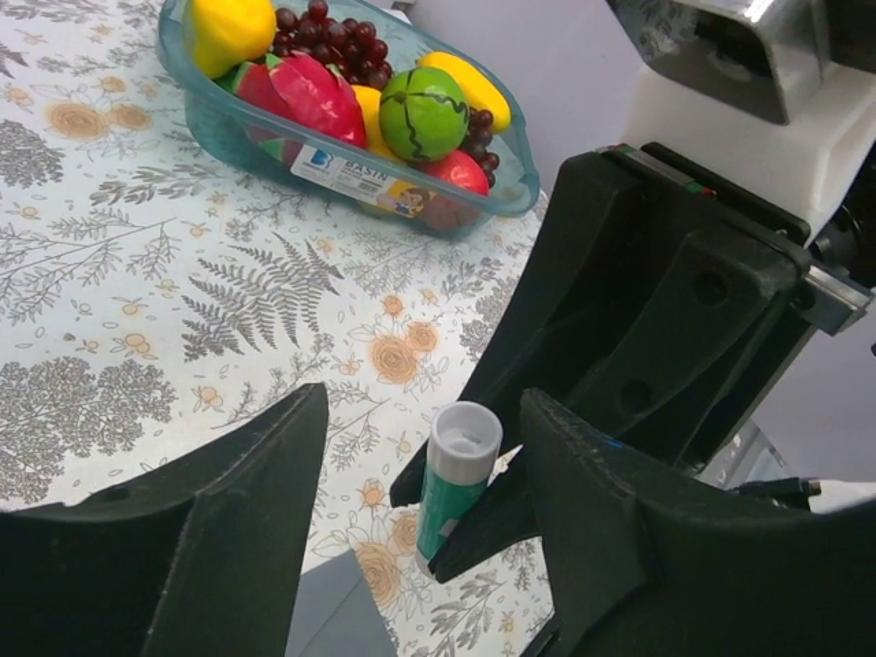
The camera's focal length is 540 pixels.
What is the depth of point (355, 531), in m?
0.365
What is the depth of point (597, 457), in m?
0.092
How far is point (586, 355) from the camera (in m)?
0.159
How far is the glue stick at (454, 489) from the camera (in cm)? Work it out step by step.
Real size ≈ 1.6 cm
Edge pixels: (423, 483), (479, 495)
Size in pixels = √((479 − 423)² + (495 − 483)²) = 57 px
Distance = focal length × real size ÷ size in pixels = 540 × 1.6 ÷ 57 = 15.2 cm
